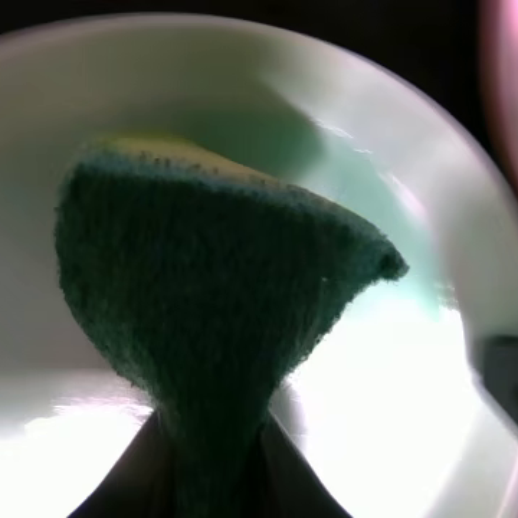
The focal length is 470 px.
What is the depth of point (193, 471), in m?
0.065
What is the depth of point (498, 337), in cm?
12.2
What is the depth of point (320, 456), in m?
0.129
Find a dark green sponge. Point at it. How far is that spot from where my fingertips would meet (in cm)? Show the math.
Where the fingertips would meet: pixel (207, 425), depth: about 9.5 cm
Dark green sponge: pixel (209, 288), depth: about 7.5 cm
Ahead = object depth - fingertip depth = 7.5 - 9.5 = -2.0 cm
Right of the fingertips: about 0.1 cm
Down from the fingertips: about -2.9 cm
Total distance = sqrt(ahead^2 + right^2 + down^2) = sqrt((-2.0)^2 + 0.1^2 + (-2.9)^2) = 3.5 cm
